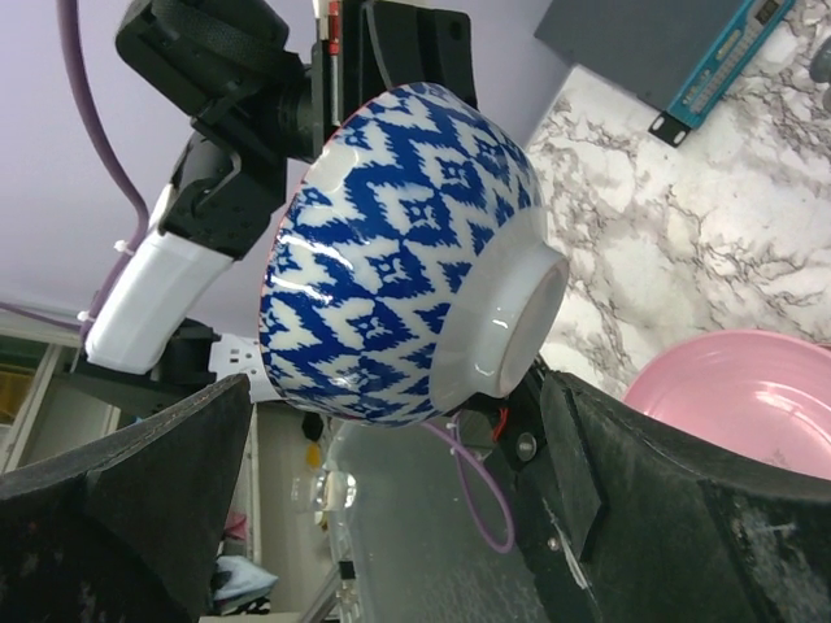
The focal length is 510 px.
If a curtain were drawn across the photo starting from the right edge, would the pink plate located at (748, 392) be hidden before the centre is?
yes
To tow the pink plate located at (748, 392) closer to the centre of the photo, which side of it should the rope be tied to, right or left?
left
